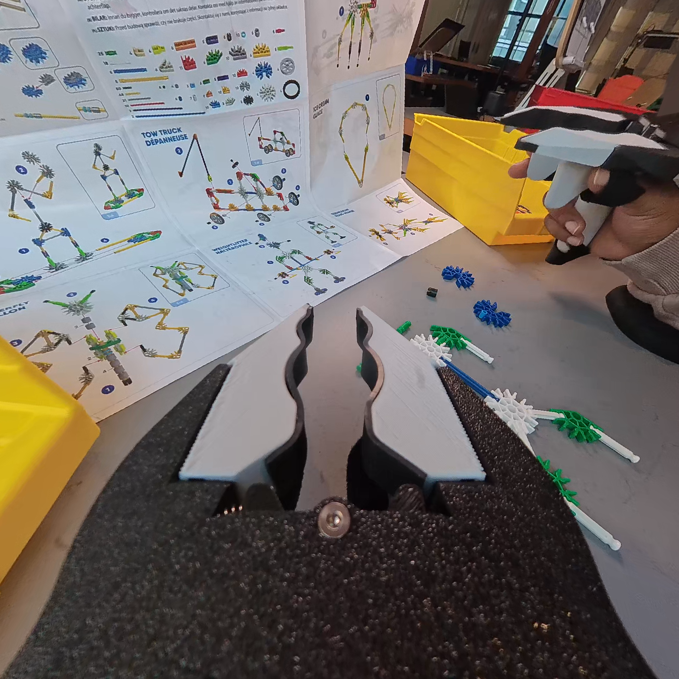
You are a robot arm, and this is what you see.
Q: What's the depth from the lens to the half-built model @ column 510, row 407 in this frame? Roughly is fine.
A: around 221 millimetres
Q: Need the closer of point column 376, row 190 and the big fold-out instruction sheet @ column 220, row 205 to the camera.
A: the big fold-out instruction sheet @ column 220, row 205
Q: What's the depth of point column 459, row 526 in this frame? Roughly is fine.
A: around 51 millimetres
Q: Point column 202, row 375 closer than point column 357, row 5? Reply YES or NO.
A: YES
